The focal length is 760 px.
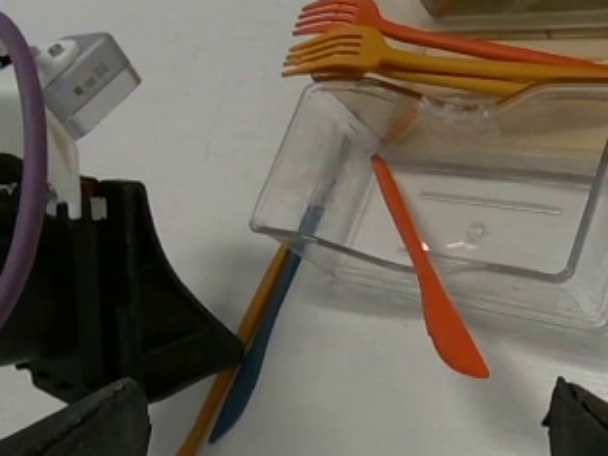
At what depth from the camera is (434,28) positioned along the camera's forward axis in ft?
1.43

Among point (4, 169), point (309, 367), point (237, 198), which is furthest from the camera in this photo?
point (237, 198)

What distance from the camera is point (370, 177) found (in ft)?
1.37

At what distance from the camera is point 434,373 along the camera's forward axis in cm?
34.3

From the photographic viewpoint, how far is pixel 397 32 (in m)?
0.38

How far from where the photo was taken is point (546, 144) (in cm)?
35.4

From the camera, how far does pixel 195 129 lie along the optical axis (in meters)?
0.53

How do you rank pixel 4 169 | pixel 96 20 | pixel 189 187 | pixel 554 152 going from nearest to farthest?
pixel 4 169
pixel 554 152
pixel 189 187
pixel 96 20

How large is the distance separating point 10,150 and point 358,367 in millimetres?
180

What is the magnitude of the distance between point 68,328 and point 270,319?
0.399 ft

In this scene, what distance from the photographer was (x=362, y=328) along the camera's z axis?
37.8 cm

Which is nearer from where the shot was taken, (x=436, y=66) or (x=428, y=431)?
(x=428, y=431)

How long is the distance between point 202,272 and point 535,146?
209 millimetres

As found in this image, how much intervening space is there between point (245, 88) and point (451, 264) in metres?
0.25

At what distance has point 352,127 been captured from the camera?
0.41 m

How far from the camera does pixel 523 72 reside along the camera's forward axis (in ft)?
1.16

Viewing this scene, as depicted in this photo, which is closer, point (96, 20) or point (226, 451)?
point (226, 451)

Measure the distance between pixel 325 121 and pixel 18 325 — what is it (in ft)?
0.58

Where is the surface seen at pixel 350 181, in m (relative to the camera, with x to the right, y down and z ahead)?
(0.026, -0.025, 0.424)

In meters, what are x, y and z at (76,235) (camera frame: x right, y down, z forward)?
(-0.089, 0.004, 0.311)

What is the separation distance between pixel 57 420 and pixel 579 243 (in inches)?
7.95

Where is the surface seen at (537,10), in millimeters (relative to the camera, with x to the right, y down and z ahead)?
(118, -109, 386)

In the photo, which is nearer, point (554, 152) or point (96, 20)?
point (554, 152)
